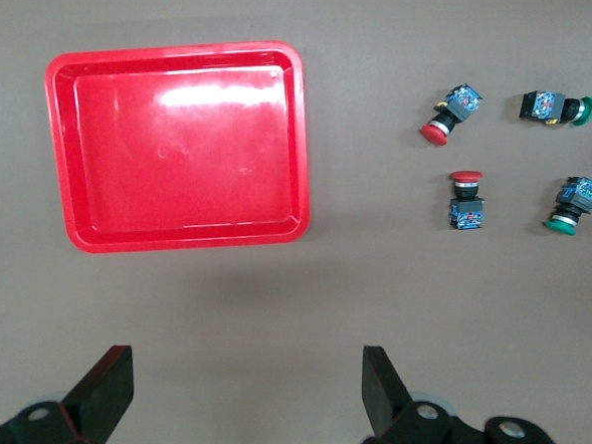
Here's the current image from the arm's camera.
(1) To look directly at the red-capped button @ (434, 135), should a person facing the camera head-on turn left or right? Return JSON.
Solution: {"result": "left"}
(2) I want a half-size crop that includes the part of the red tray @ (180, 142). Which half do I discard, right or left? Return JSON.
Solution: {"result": "right"}
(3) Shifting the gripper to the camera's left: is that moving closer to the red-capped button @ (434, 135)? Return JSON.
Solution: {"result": "no"}
